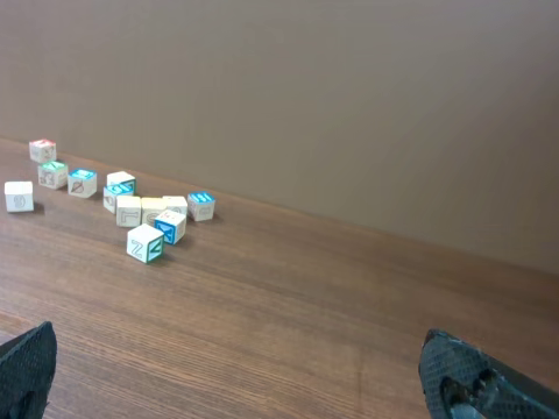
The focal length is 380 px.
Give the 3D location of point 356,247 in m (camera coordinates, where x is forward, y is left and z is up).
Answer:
(0.576, -0.113, -0.056)

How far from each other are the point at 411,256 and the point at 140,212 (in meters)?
0.400

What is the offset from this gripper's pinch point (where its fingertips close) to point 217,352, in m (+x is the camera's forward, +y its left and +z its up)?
(0.236, 0.045, -0.092)

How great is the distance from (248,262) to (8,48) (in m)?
0.549

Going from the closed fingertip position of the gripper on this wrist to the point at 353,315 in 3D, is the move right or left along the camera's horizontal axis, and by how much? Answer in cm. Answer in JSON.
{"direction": "right", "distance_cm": 9.0}

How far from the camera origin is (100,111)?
0.614 m

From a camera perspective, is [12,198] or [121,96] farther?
[121,96]

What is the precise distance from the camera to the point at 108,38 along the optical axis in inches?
22.26

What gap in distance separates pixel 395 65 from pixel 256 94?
201mm

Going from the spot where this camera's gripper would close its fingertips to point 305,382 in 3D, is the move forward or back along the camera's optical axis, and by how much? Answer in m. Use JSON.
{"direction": "forward", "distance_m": 0.231}

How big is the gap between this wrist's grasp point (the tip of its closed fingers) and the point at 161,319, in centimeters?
28.0

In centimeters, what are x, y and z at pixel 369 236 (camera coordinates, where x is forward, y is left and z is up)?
(61.6, -14.1, -4.3)

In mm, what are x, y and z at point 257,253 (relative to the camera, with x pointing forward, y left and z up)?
(494, 29, -57)

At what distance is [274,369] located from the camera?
33.0cm

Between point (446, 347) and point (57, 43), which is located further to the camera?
point (57, 43)

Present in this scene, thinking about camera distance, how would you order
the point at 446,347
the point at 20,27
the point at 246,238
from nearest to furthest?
the point at 446,347
the point at 246,238
the point at 20,27

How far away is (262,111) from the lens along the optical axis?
59.0 cm

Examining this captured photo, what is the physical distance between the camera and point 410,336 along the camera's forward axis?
1.367 feet

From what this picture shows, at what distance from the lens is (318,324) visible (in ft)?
1.308

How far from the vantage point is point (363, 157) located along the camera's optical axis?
1.982 ft

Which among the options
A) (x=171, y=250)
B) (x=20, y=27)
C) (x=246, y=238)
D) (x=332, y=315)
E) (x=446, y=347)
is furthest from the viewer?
(x=20, y=27)

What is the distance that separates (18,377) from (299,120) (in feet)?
1.811

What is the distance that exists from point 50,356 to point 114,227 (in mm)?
410

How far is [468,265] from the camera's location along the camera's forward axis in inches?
23.69

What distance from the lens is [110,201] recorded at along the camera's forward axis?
496 millimetres

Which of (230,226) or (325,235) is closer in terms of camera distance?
(230,226)

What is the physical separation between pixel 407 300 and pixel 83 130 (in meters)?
0.579
